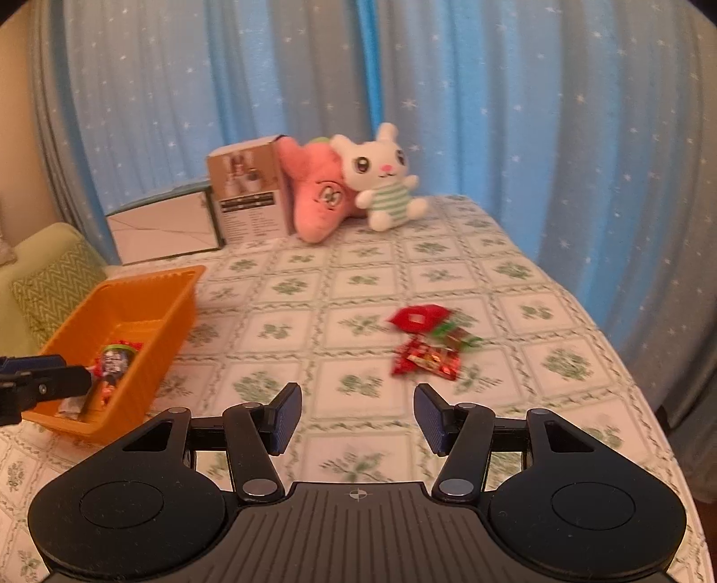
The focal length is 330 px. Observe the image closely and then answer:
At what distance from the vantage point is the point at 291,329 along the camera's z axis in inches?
14.76

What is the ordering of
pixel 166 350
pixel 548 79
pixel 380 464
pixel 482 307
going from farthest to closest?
1. pixel 548 79
2. pixel 482 307
3. pixel 166 350
4. pixel 380 464

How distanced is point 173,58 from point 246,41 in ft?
0.851

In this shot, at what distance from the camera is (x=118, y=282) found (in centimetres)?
40.8

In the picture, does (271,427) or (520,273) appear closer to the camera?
(271,427)

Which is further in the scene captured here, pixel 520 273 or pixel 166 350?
pixel 520 273

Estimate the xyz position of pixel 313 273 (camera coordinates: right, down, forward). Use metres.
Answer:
(-0.062, -0.052, 0.471)

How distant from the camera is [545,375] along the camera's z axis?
0.274m

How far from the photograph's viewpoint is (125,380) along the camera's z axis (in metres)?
0.236

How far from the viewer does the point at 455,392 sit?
278mm

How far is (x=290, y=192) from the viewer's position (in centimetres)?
59.7

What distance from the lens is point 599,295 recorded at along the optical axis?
2.612 ft

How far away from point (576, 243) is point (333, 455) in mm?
792

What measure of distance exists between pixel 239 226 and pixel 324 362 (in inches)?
15.58

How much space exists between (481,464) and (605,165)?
82.6cm

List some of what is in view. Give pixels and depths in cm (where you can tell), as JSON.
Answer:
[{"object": "basket", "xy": [179, 310], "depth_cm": 35.1}, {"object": "green cushioned seat", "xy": [49, 278]}, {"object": "red packets", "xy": [424, 349], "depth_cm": 29.5}]

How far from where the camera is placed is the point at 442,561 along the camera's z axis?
0.039 metres

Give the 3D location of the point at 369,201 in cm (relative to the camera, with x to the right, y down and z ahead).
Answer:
(2.1, -18.1, 54.2)
